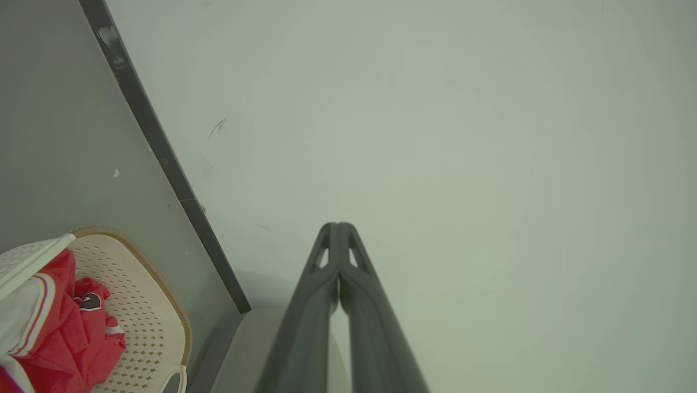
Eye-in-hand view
the spot at x=445, y=376 distance from viewpoint (m) ... 0.923
the spot at x=267, y=303 distance from viewpoint (m) ... 0.812
the spot at x=552, y=36 distance from viewpoint (m) ... 0.414
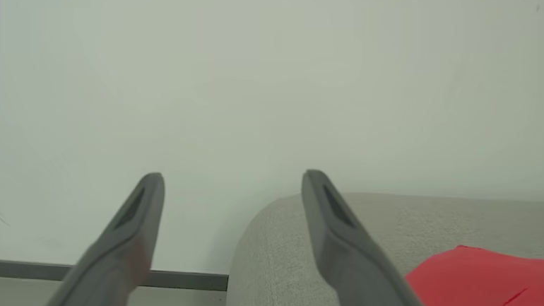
the spot at x=171, y=255 distance from viewpoint (m) ... 0.635
the spot at x=245, y=267 distance from viewpoint (m) ... 0.396
the spot at x=457, y=184 distance from viewpoint (m) ... 0.594
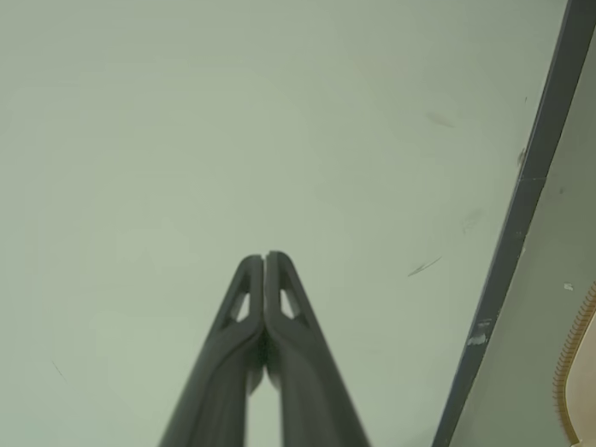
the spot at x=97, y=21 distance from viewpoint (m) ... 0.418
the spot at x=539, y=49 distance from viewpoint (m) ... 0.542
the spot at x=251, y=120 distance from viewpoint (m) ... 0.515
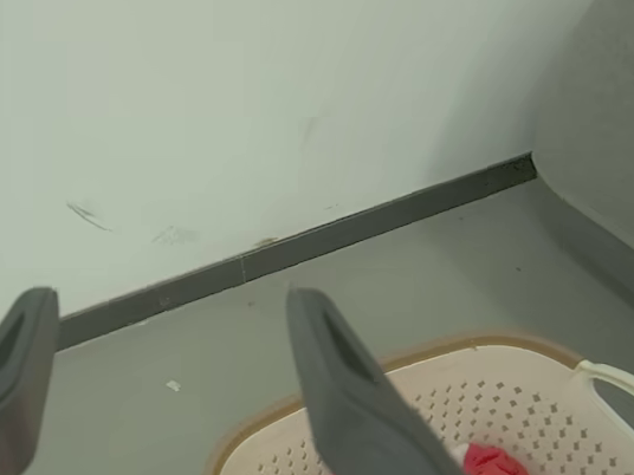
the spot at x=493, y=323 distance from viewpoint (m) ... 0.644
the spot at x=360, y=376 distance from viewpoint (m) ... 0.086
the spot at x=548, y=193 distance from viewpoint (m) ... 0.638
